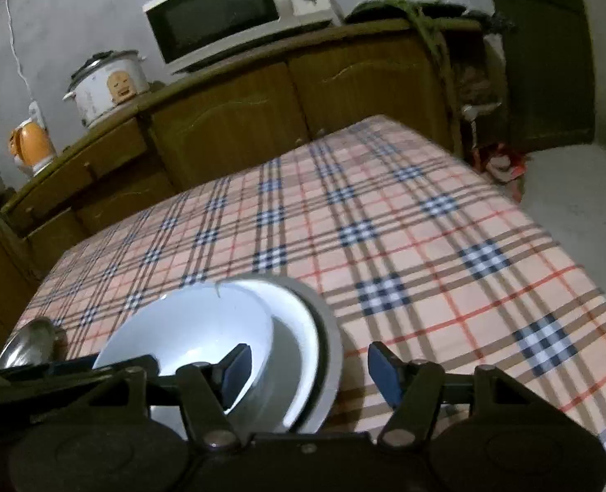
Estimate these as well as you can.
From where the picture was taken, the microwave near <224, 19> is about 60.2 cm away.
Looking through the camera, the spot at pixel <382, 241> is about 30.2 cm away.
From the camera's viewpoint, the farther of the spot at pixel <351, 264> and the spot at pixel <155, 186> is the spot at pixel <155, 186>.
Given the spot at pixel <193, 198> and the rice cooker near <105, 85>, the farther one from the lens is the rice cooker near <105, 85>.
The estimated depth of the spot at pixel <189, 479> from the camera is 4.0 cm.
The image puts the spot at pixel <379, 401> at a depth of 17.3 cm.
The camera sees the spot at pixel <355, 185> at a depth of 42.1 cm.
As the crow flies, the spot at pixel <189, 479> to the microwave near <224, 19> is 85.5 cm.
